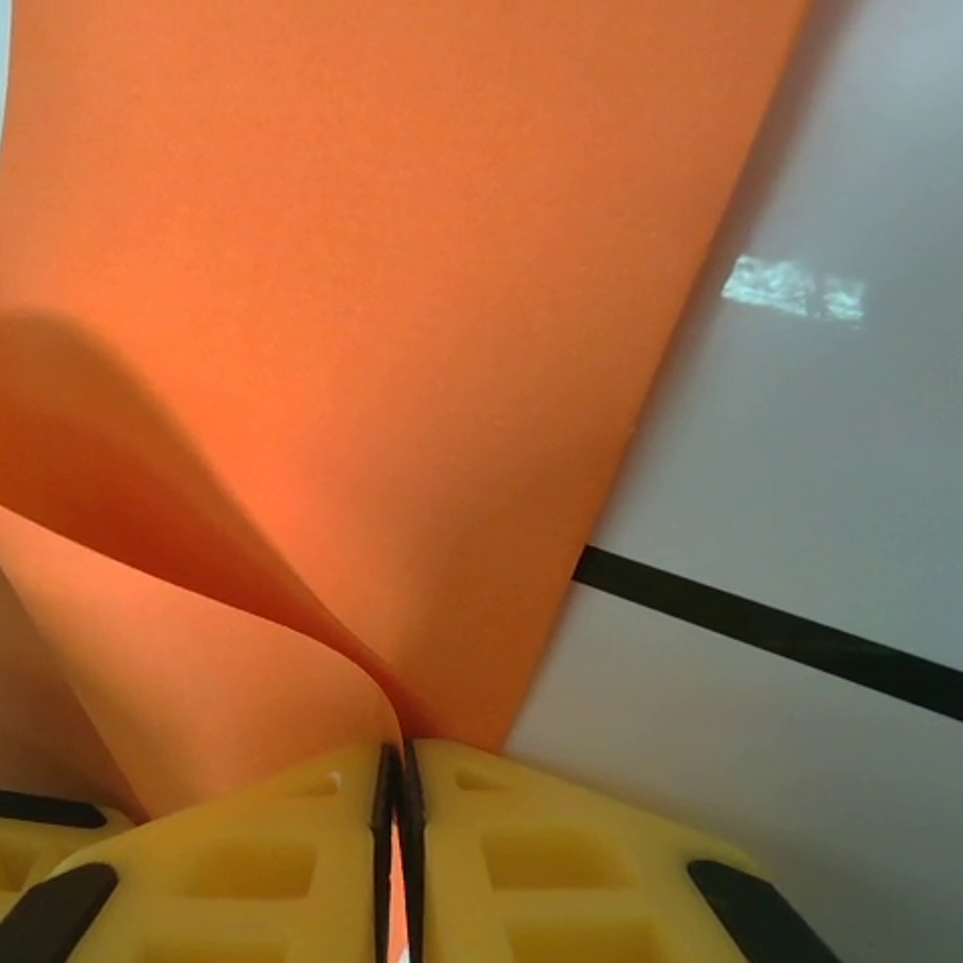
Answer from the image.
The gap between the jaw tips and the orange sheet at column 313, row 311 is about 5.5 centimeters.
